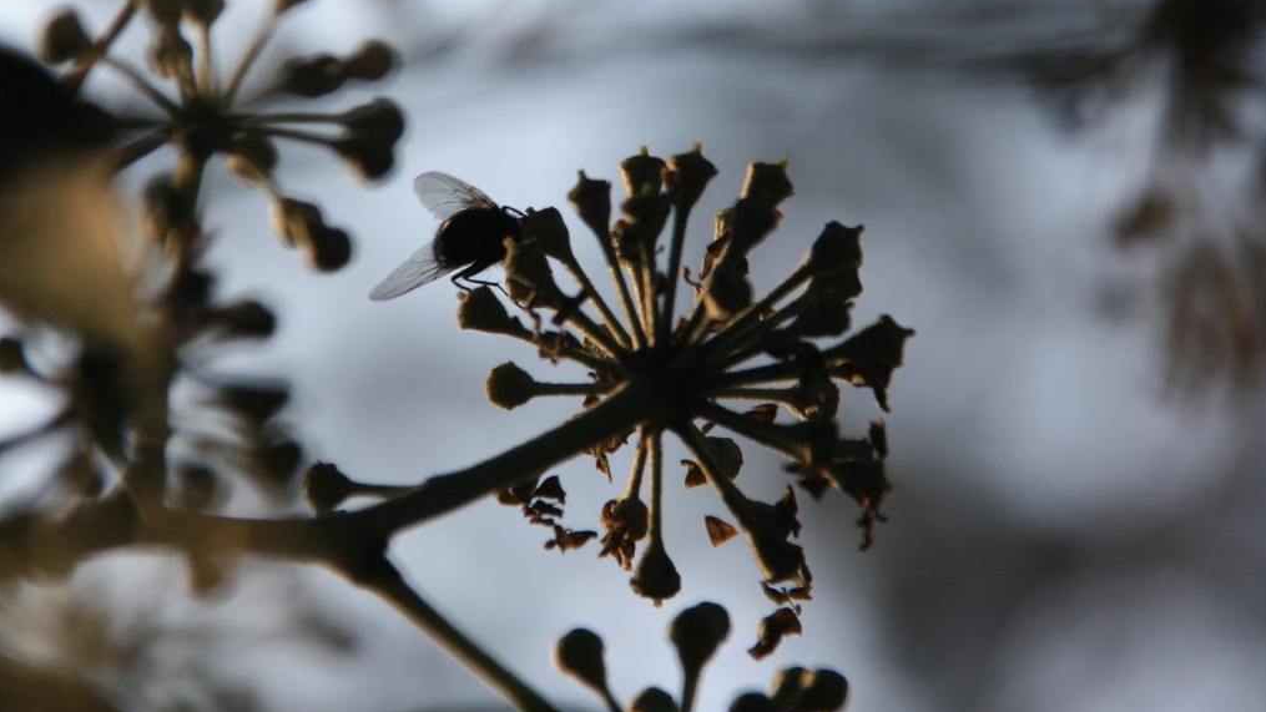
How far away from the viewer does the ivy flower umbel at (696, 363) sit?
A: 11 cm B: 15 cm
A
Estimate, in the real 3D scene, the distance from the surface at (30, 324) to the ivy flower umbel at (696, 363).
A: 4 cm B: 3 cm C: 2 cm
A
Check whether the distance from the camera to the plant stem at (458, 644) exceeds 4 cm.
A: No B: Yes
B
Judging from the image, how far is the fly at (453, 236) from the surface at (165, 299)?
A: 2 cm B: 8 cm C: 4 cm
A
How far is the fly at (453, 236) from me, looking through this camera?
A: 21 cm B: 13 cm
B
